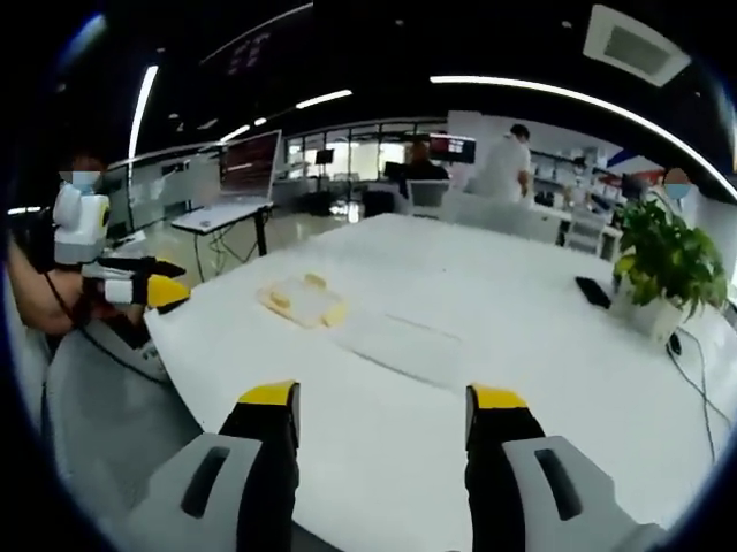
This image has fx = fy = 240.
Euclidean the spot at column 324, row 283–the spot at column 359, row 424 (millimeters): 301
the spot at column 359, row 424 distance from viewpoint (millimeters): 231
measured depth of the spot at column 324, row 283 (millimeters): 477
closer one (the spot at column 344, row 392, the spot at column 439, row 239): spot at column 344, row 392
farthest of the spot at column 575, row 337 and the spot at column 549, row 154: spot at column 549, row 154
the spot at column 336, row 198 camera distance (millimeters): 4967
